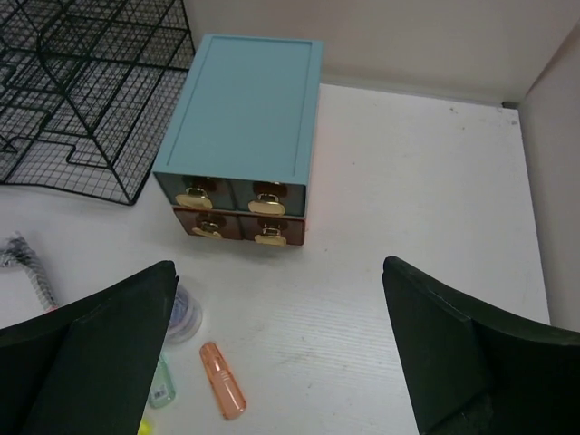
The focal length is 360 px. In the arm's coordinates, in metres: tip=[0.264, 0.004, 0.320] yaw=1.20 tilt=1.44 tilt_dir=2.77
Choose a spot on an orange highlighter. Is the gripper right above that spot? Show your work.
Orange highlighter: at (230, 399)
Going straight down, the gripper lands at: (289, 379)
Offset right in the picture ≈ -0.064 m
Offset up in the picture ≈ -0.021 m
Picture right, in the arm's axes = (cos(yaw), sin(yaw)) = (cos(1.20), sin(1.20)) = (0.362, 0.932)
Picture up, in the arm's axes = (-sin(yaw), cos(yaw)) = (-0.932, 0.362)
Move = offset right × picture right + offset up × picture up = -0.064 × (0.362, 0.932) + (-0.021) × (-0.932, 0.362) = (-0.004, -0.067) m
Target = tip + move = (0.264, 0.004) + (-0.004, -0.067) = (0.260, -0.063) m
Length of the move = √((-0.004)² + (-0.067)²) = 0.067 m
Lined up (within 0.02 m)? 0.067 ≥ 0.02, so no
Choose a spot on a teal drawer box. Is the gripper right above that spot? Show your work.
Teal drawer box: at (236, 149)
Going straight down, the gripper lands at: (289, 379)
Offset right in the picture ≈ -0.053 m
Offset up in the picture ≈ 0.203 m
Picture right, in the arm's axes = (cos(yaw), sin(yaw)) = (cos(1.20), sin(1.20)) = (0.362, 0.932)
Picture up, in the arm's axes = (-sin(yaw), cos(yaw)) = (-0.932, 0.362)
Move = offset right × picture right + offset up × picture up = -0.053 × (0.362, 0.932) + 0.203 × (-0.932, 0.362) = (-0.208, 0.024) m
Target = tip + move = (0.264, 0.004) + (-0.208, 0.024) = (0.056, 0.028) m
Length of the move = √((-0.208)² + 0.024²) = 0.209 m
Lined up (within 0.02 m)? 0.209 ≥ 0.02, so no
